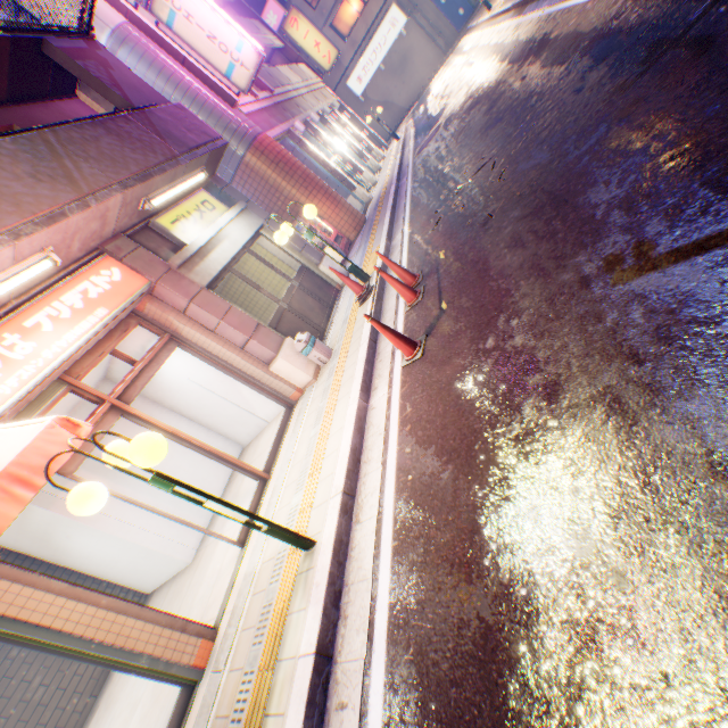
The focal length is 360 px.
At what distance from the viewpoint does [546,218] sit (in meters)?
3.91

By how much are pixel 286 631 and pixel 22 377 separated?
4.07 meters

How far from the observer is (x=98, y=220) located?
209 inches

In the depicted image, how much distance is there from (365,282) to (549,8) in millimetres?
8608

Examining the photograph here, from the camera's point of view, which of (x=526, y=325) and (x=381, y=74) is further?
(x=381, y=74)

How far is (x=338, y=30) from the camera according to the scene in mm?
29141

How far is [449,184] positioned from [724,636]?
8.11 metres

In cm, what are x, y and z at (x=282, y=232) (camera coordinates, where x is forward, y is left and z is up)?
(741, 165, 267)

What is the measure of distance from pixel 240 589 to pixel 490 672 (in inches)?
141

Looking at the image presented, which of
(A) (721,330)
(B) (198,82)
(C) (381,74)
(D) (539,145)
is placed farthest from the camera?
(C) (381,74)

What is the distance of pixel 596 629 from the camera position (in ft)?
5.43

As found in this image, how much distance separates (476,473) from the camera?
2.75 m

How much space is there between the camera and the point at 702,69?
3166 millimetres

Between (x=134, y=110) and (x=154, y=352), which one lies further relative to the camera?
(x=134, y=110)

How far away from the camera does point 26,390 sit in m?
4.15

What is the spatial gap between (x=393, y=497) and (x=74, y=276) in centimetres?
548

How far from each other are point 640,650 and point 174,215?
8.69 m

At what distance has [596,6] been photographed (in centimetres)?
638

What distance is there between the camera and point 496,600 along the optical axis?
210 cm

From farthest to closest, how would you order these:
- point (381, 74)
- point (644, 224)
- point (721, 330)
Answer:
point (381, 74) → point (644, 224) → point (721, 330)

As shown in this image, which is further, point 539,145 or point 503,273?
point 539,145

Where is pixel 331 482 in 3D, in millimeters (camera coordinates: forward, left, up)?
(4160, 371, -1359)

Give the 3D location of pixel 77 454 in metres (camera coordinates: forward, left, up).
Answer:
(4.66, 3.66, -1.16)
